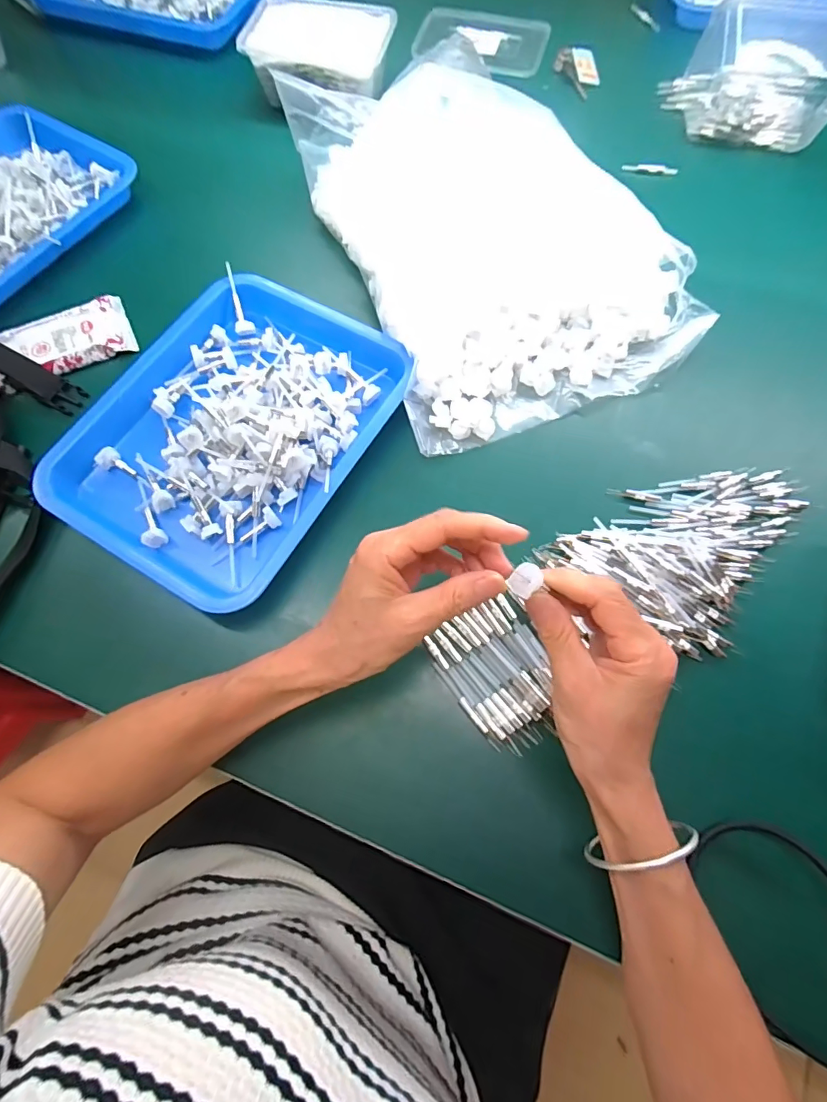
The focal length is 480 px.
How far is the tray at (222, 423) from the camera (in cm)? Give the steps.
Edges: (314, 303), (126, 563)
Physical size ~ 27.6 cm
Size in pixels = sqrt((314 - 126)**2 + (563 - 303)**2) = 321 px
Distance = focal length * physical size / size in pixels = 480 * 27.6 / 321 = 41.3 cm
